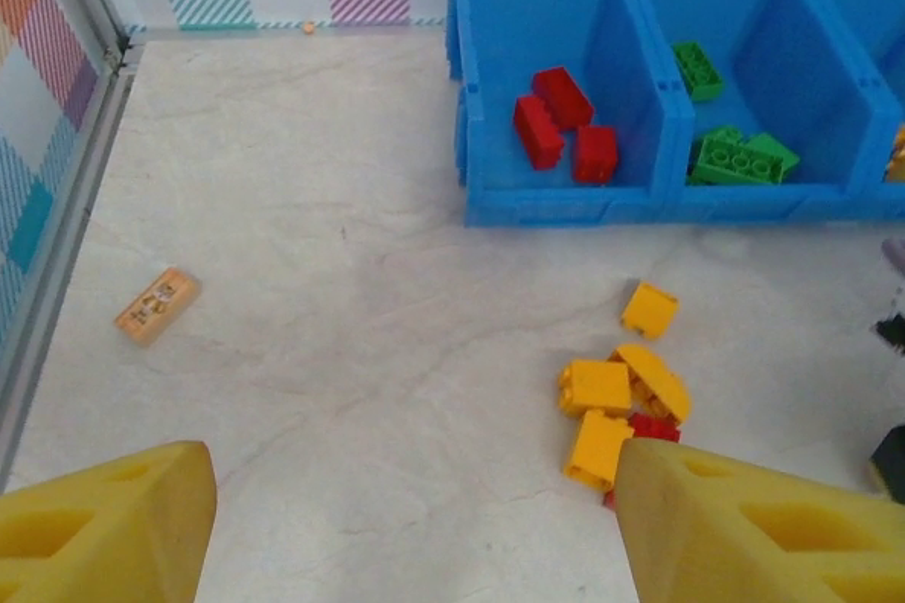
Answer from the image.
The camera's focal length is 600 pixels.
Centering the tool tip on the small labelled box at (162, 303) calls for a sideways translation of one hundred eighty-nine millimetres to the left.
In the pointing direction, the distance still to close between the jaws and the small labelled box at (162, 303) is three hundred twenty-three millimetres.
